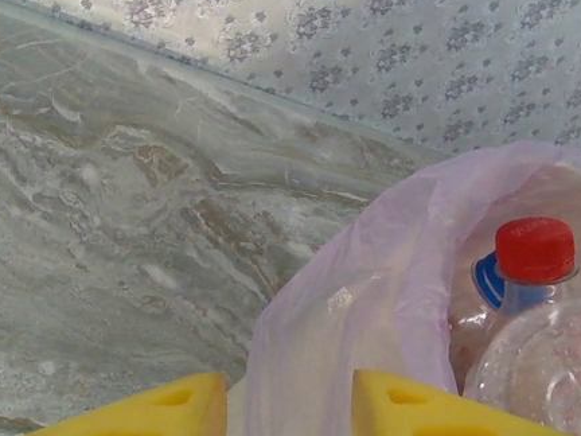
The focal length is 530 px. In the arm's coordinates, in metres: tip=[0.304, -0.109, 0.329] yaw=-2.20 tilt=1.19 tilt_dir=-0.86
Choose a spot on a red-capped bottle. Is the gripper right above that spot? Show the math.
Red-capped bottle: pixel (535, 248)
Going straight down, the gripper lands: below the image
Error right in the image ~ 0.119 m
Error up in the image ~ 0.082 m
Image right, in the arm's axes = (cos(yaw), sin(yaw)) = (cos(-2.20), sin(-2.20)) = (-0.589, -0.808)
Image up, in the arm's axes = (-sin(yaw), cos(yaw)) = (0.808, -0.589)
Move = error right * image right + error up * image up = 0.119 * (-0.589, -0.808) + 0.082 * (0.808, -0.589) = (-0.004, -0.144) m
New position = tip + move = (0.304, -0.109) + (-0.004, -0.144) = (0.300, -0.253) m
Distance to move = sqrt((-0.004)**2 + (-0.144)**2) = 0.144 m
Lined up (within 0.02 m)? 0.144 >= 0.02, so no
